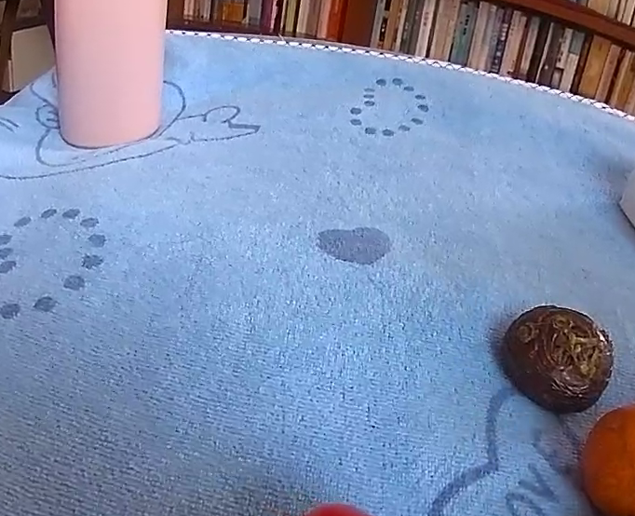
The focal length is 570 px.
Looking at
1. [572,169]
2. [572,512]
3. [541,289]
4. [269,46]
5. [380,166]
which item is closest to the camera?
[572,512]

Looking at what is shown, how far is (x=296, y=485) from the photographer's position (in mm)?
143

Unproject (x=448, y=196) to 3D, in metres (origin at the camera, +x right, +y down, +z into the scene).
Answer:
(0.067, -0.034, 0.293)

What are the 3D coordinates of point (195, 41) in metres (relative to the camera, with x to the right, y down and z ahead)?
(-0.091, -0.168, 0.409)

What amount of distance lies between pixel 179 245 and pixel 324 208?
0.073 m

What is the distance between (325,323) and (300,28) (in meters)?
1.579

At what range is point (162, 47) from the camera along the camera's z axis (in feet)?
1.046

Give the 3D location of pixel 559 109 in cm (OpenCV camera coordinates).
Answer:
(17.3, -11.8, 38.9)

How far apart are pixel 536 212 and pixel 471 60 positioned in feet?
3.755

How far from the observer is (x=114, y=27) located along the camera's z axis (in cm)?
28.1

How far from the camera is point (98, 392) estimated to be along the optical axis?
15.7 cm

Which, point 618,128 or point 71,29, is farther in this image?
point 618,128

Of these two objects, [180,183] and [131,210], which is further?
[180,183]

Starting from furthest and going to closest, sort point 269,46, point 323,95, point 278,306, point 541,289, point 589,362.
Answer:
point 269,46
point 323,95
point 541,289
point 278,306
point 589,362

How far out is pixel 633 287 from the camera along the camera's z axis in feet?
0.827

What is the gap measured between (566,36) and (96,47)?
115.1cm

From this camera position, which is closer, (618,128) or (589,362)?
(589,362)

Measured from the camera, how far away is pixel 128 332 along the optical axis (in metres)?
0.179

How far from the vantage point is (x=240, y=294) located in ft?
0.665

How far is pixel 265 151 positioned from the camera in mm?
317

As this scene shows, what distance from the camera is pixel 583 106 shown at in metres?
0.398

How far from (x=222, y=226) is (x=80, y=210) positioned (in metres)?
0.063

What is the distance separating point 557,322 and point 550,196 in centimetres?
15.6
